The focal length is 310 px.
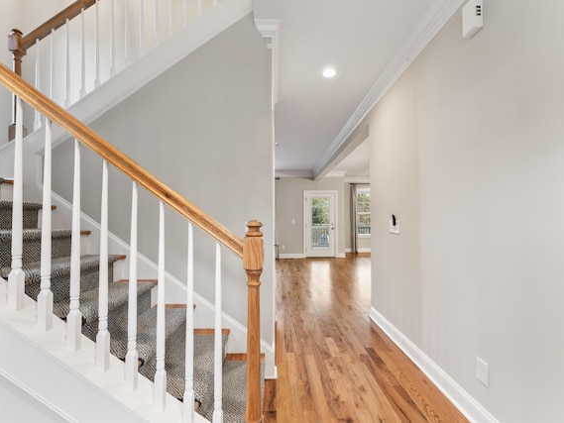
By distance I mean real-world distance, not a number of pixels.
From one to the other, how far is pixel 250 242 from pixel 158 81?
1.78m

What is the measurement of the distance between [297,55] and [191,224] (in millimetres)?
1975

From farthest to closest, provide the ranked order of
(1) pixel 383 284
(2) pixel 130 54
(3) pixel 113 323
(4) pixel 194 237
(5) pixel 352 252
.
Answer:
(5) pixel 352 252 > (1) pixel 383 284 > (2) pixel 130 54 > (4) pixel 194 237 > (3) pixel 113 323

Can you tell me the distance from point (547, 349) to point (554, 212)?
0.58 meters

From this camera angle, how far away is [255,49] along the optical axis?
2.34 m

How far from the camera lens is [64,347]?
126cm

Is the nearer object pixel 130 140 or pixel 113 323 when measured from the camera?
pixel 113 323

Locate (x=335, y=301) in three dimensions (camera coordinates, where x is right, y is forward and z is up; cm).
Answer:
(74, 431, -125)

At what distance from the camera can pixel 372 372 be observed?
2327 mm

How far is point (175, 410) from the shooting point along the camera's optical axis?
130 cm

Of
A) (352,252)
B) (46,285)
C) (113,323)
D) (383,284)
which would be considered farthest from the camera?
(352,252)

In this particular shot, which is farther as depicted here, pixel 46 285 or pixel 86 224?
pixel 86 224

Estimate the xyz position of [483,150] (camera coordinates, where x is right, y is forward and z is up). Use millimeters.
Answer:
(1100, 1702, 336)

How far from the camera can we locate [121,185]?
244 cm

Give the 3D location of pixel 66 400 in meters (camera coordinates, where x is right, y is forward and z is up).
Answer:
(-0.84, 1.22, -0.74)

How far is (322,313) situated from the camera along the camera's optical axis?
12.4 feet

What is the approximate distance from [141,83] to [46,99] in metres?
1.24

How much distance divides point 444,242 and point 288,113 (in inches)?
102

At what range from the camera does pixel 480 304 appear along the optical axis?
5.72 ft

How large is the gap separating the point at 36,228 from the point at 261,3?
86.6 inches

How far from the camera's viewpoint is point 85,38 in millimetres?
3036

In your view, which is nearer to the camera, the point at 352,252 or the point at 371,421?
the point at 371,421

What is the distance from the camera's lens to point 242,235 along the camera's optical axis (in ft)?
7.65
